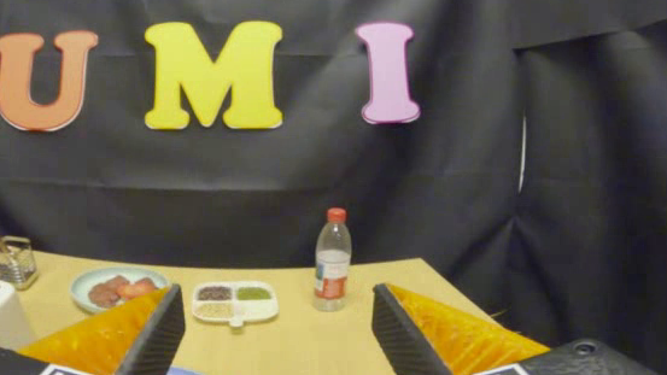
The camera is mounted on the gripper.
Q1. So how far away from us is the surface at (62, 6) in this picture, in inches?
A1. 29.3 inches

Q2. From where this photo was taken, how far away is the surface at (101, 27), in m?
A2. 0.796 meters

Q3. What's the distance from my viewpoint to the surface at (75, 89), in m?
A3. 0.817 meters

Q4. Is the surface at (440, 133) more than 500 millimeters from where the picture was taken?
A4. Yes

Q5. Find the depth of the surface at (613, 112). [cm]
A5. 74.1 centimeters

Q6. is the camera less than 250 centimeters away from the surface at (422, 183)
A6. Yes

